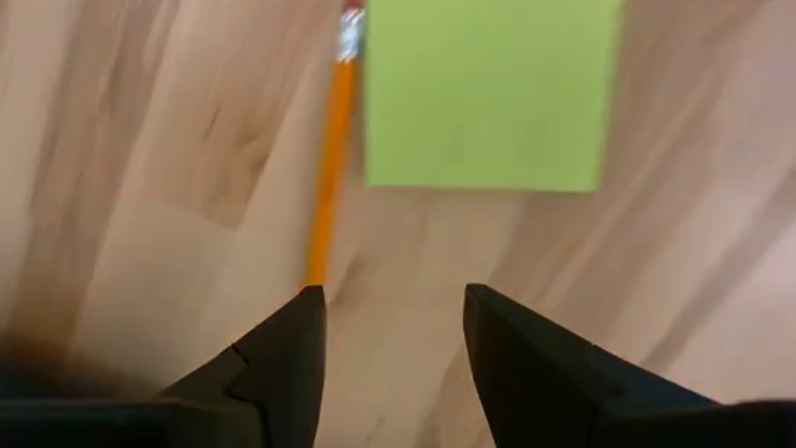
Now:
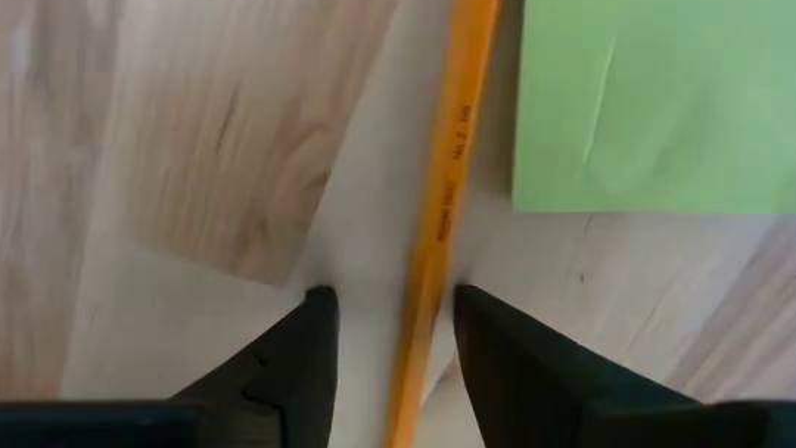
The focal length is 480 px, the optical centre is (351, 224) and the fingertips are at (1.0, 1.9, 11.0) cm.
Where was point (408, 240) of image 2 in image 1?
[309, 202]
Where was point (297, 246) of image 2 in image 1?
[246, 200]
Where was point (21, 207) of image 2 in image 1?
[85, 170]
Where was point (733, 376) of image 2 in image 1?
[528, 292]
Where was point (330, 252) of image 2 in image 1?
[265, 208]
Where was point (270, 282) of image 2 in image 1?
[229, 225]
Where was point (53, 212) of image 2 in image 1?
[103, 175]
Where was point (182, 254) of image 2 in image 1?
[176, 204]
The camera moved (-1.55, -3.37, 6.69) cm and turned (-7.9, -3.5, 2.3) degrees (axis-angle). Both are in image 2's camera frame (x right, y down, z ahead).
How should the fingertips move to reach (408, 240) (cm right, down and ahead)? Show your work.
In image 1: (309, 202)
Lens distortion: small
Without the rotation = (309, 202) rotated by (7.9, 3.5, -2.3) degrees = (336, 136)
Shift in y = 136 - 240 = -104 px
Pixels from centre = 136 - 224 = -88 px
Depth = (focal length × move down - pixels from centre × move ahead) / shift = (480 × (-3.37) - (-88) × 6.69) / (-104) = (-1617.6 - (-588.72)) / (-104) = -1028.88 / (-104) = 9.9 cm
Right of the camera = (x - centre x) × depth / focal length = (408 - 351) × 9.9 / 480 = 1.2 cm
Down from the camera = (y - centre y) × depth / focal length = (240 - 224) × 9.9 / 480 = 0.3 cm
From the fingertips = (right, down, depth) - fingertips = (1.2, 0.3, 9.9) - (1.0, 1.9, 11.0) = (0.2, -1.6, -1.1) cm
Between the fingers? no
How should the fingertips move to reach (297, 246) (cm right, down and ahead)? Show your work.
In image 1: (246, 200)
Lens distortion: small
Without the rotation = (246, 200) rotated by (7.9, 3.5, -2.3) degrees = (273, 137)
Shift in y = 137 - 246 = -109 px
Pixels from centre = 137 - 224 = -87 px
Depth = (focal length × move down - pixels from centre × move ahead) / shift = (480 × (-3.37) - (-87) × 6.69) / (-109) = (-1617.6 - (-582.03)) / (-109) = -1035.57 / (-109) = 9.5 cm
Right of the camera = (x - centre x) × depth / focal length = (297 - 351) × 9.5 / 480 = -1.1 cm
Down from the camera = (y - centre y) × depth / focal length = (246 - 224) × 9.5 / 480 = 0.4 cm
From the fingertips = (right, down, depth) - fingertips = (-1.1, 0.4, 9.5) - (1.0, 1.9, 11.0) = (-2.1, -1.5, -1.5) cm
Between the fingers? no
